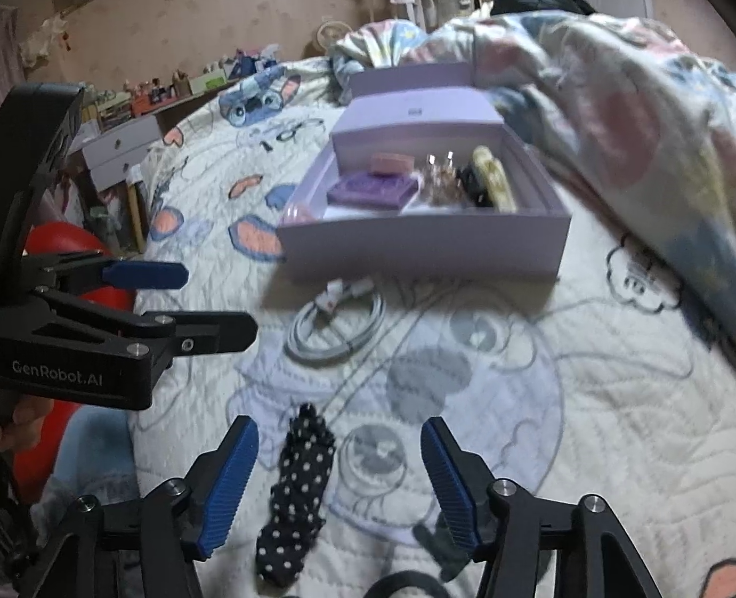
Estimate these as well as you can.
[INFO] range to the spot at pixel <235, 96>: 689 mm.
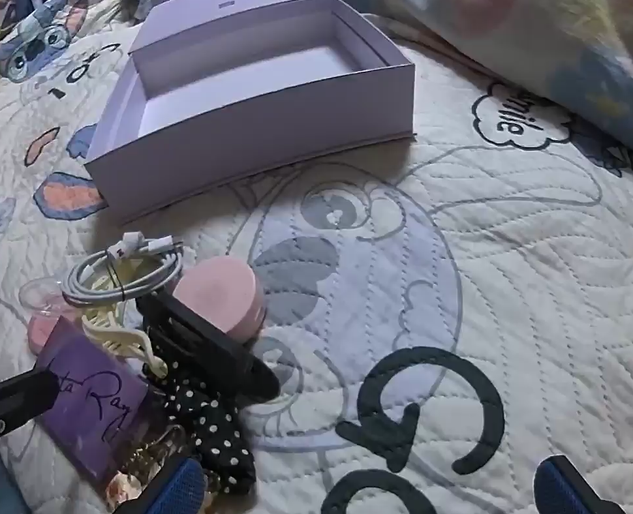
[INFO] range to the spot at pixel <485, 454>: 146 mm.
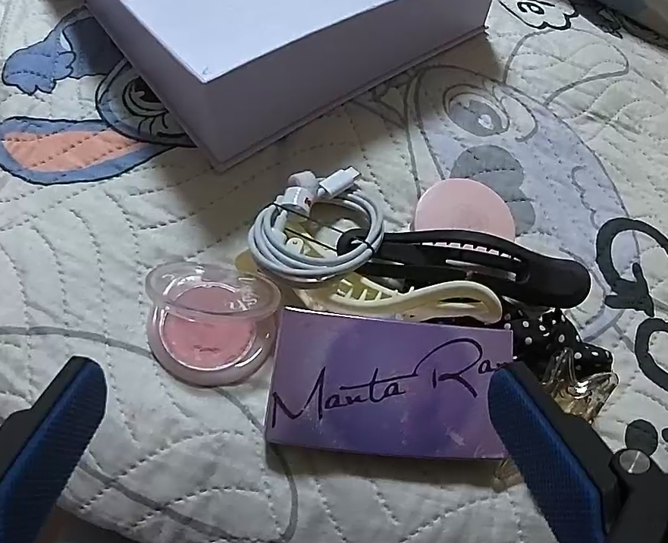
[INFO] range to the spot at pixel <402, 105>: 257 mm.
